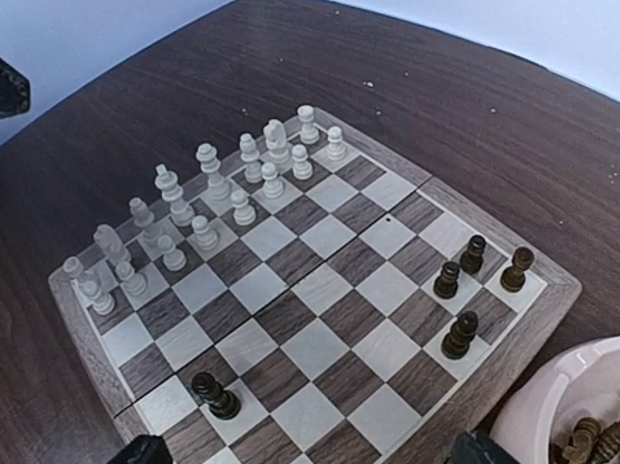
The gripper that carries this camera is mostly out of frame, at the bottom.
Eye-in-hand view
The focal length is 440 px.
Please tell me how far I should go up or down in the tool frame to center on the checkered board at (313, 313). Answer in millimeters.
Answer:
Move the gripper 72 mm down.
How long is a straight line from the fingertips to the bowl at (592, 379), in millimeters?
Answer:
I estimate 213 mm.
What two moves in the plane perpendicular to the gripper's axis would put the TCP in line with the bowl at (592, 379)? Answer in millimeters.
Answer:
You'd move 171 mm right and 83 mm down.
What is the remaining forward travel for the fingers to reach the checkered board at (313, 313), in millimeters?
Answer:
The checkered board at (313, 313): 165 mm.
